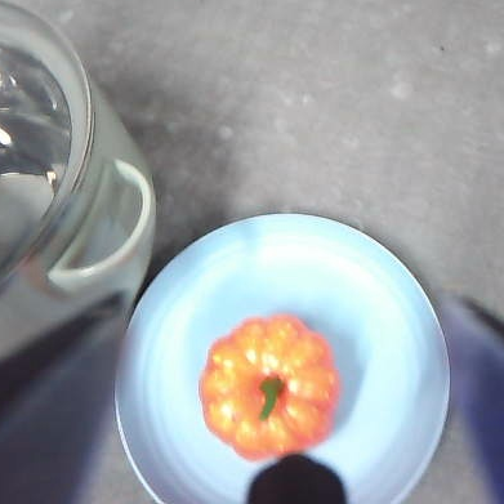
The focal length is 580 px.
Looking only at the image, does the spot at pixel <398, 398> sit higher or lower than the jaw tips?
Lower.

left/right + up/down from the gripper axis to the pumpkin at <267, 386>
Left by 1.0 centimetres, down by 13.7 centimetres.

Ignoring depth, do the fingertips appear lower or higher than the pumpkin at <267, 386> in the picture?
Higher.

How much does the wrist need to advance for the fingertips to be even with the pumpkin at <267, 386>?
13.8 centimetres.

